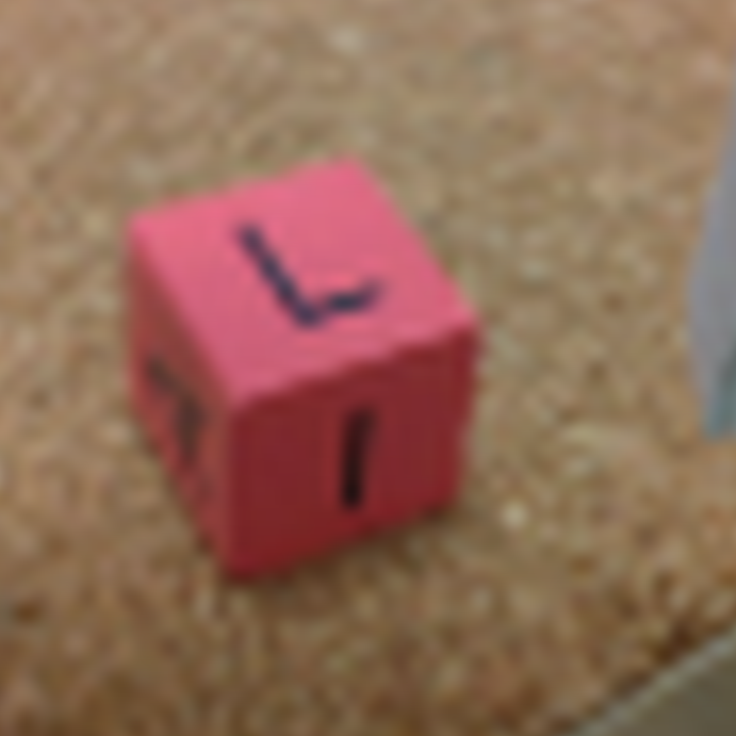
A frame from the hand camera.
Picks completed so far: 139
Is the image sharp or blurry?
It's blurry and looks low-resolution.
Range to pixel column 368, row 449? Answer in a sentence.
From the look of it, pixel column 368, row 449 is 21.6 centimetres from the camera.
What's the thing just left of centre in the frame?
It's a pink cube with dark letters marked on its faces.
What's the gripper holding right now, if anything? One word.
Nothing
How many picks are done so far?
139 picks have been completed so far.
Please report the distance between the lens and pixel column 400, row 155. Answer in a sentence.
The distance between the camera and pixel column 400, row 155 comes out to 28.3 centimetres.
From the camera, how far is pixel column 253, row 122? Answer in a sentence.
The estimated depth of pixel column 253, row 122 from the camera is 28.7 centimetres.
